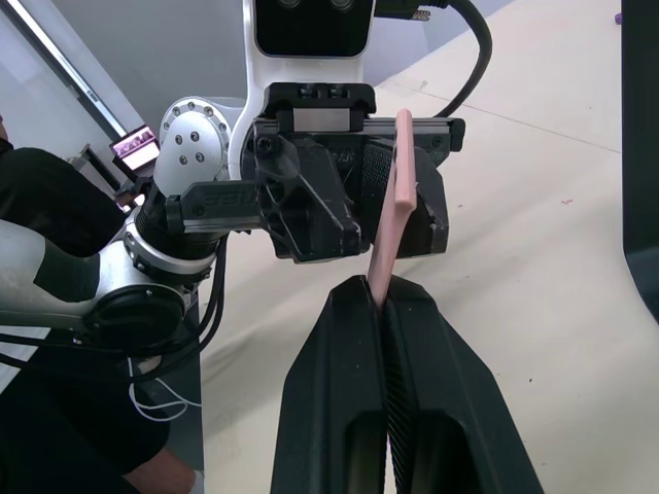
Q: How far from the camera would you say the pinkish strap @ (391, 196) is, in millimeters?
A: Somewhere near 77 mm.
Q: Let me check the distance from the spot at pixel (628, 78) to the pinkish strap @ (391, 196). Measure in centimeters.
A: Just about 15.5 cm.
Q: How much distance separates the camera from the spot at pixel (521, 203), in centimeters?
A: The spot at pixel (521, 203) sits about 32.3 cm away.
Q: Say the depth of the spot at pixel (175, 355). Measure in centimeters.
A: That's 32.8 cm.
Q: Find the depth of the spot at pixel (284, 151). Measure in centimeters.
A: Looks like 12.6 cm.
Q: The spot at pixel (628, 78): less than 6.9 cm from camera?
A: no
